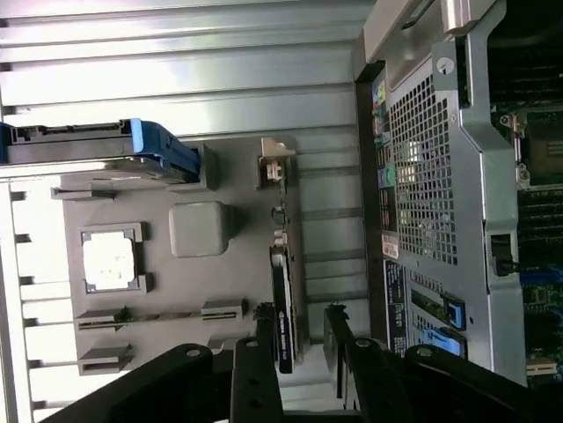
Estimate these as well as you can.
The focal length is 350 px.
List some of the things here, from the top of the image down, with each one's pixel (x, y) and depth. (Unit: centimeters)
1. silver metal computer case: [448, 189], 19.2 cm
2. gray plastic board: [244, 270], 32.4 cm
3. green circuit board: [543, 302], 31.8 cm

